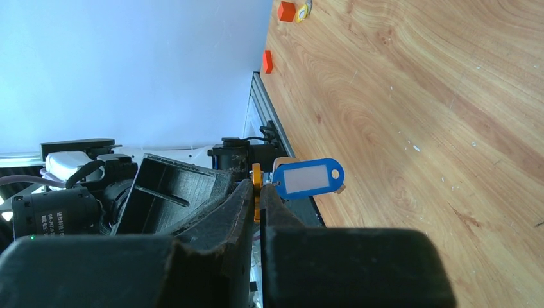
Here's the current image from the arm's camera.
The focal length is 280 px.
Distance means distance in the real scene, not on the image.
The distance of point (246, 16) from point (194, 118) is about 0.339 metres.
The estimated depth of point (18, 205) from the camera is 0.215 metres.
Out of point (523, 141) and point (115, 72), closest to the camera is point (523, 141).
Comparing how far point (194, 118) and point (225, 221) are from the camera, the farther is point (194, 118).
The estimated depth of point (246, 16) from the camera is 0.682 metres.
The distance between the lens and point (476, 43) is 0.203 metres.
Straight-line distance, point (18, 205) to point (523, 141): 0.369 metres.
